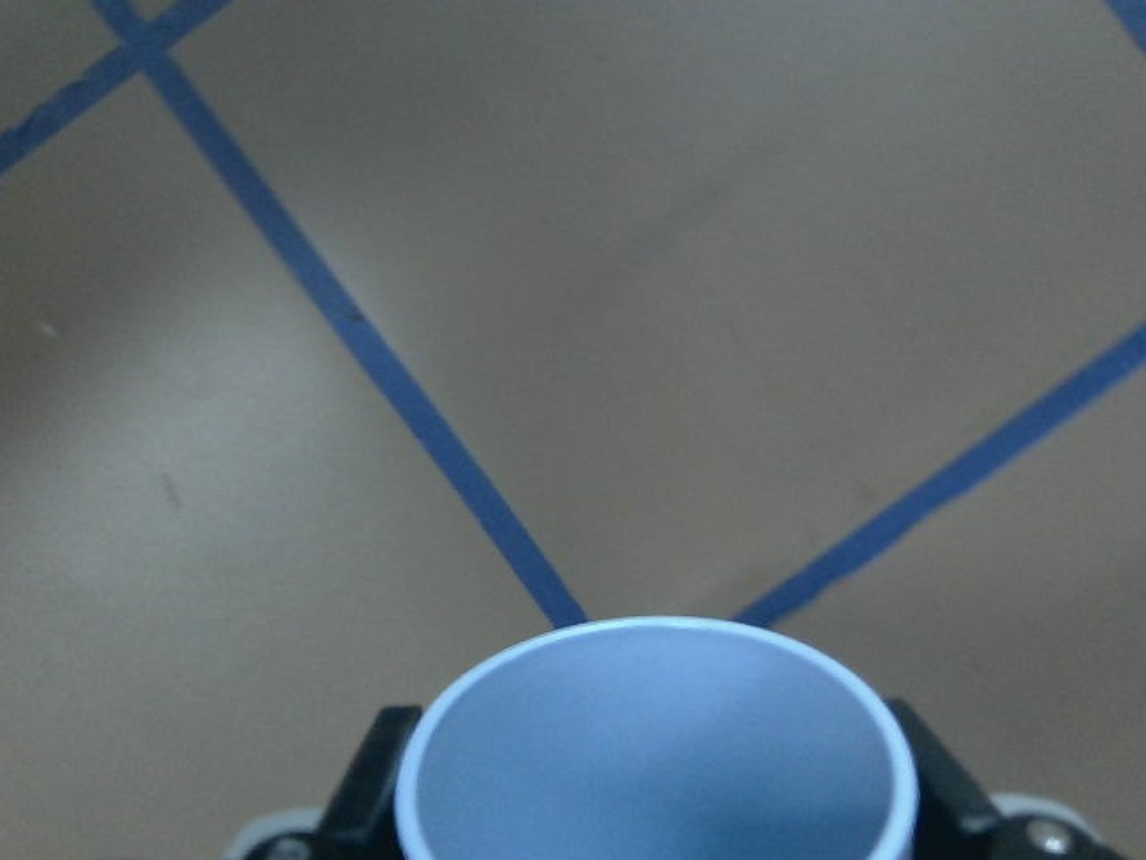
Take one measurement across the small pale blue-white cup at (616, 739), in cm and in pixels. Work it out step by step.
Actual size ~ 7.3 cm
Opposite edges: (412, 739), (903, 739)
Size in the image = 903 - 412 = 491 px
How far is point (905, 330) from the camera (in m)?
0.244
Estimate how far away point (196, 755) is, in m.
0.248
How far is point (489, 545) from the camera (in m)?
0.246
